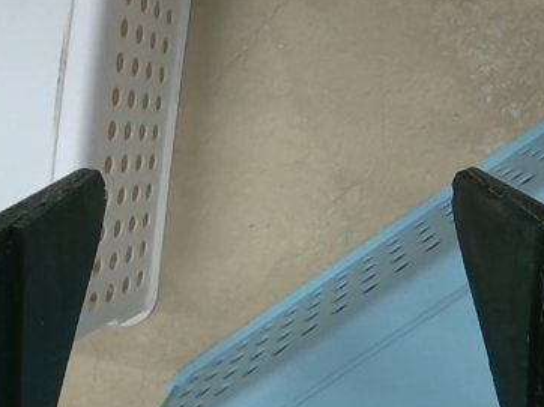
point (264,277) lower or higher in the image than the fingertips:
lower
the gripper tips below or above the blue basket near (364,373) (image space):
above
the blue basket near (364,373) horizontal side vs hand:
right
